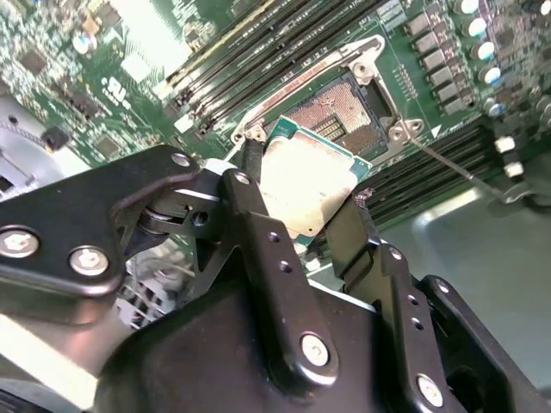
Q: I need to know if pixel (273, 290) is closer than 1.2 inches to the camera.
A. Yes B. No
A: B
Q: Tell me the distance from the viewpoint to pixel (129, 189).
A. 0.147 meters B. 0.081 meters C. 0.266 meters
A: B
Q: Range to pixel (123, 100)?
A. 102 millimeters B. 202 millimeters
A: B
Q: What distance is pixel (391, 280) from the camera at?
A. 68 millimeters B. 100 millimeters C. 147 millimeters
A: B
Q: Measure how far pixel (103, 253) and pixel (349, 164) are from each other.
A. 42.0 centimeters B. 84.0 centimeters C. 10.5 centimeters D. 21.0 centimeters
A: C
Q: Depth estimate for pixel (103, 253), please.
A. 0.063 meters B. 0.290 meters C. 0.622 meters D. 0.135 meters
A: A
